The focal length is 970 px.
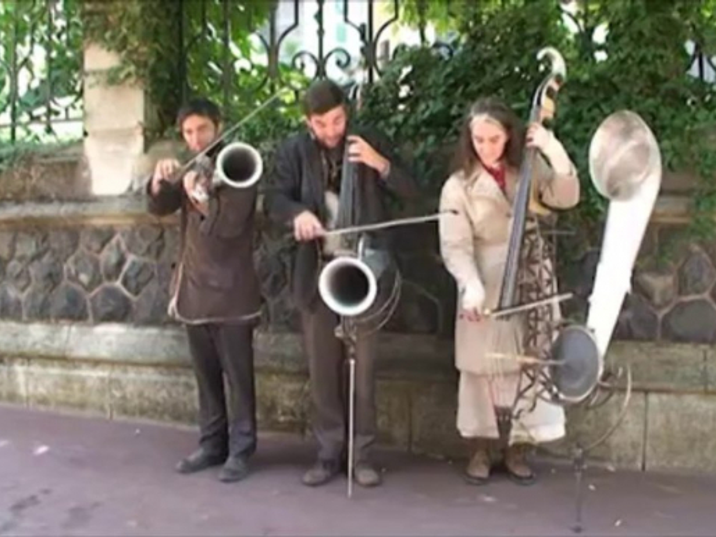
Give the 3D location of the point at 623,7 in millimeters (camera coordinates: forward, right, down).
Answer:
(4941, 1367, -1342)

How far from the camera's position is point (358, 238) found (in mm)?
4393

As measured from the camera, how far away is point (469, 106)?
5121mm

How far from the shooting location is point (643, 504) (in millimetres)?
4387

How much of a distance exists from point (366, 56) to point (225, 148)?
1546 mm

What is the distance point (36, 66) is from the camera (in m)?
6.65

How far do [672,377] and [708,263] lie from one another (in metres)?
0.61

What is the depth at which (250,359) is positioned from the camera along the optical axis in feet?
15.9

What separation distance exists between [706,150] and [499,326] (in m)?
1.38

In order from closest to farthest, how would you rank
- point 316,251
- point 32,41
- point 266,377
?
point 316,251 < point 266,377 < point 32,41

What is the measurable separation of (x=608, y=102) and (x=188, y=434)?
3007 mm

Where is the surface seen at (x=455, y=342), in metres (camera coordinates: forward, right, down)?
(4.89, 0.49, 0.38)

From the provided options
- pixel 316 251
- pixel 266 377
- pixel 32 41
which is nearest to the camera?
pixel 316 251

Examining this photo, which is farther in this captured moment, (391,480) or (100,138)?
(100,138)

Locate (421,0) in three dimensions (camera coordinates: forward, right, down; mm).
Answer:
(5827, 386, -1614)

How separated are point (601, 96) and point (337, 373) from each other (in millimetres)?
1961

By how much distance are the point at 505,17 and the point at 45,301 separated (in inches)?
136

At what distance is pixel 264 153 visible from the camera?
5511 millimetres

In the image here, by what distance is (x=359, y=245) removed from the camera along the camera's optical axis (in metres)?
4.36

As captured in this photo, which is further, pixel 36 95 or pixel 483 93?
pixel 36 95

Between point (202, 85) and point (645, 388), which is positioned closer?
point (645, 388)

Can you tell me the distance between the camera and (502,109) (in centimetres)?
436

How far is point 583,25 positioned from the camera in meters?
5.25
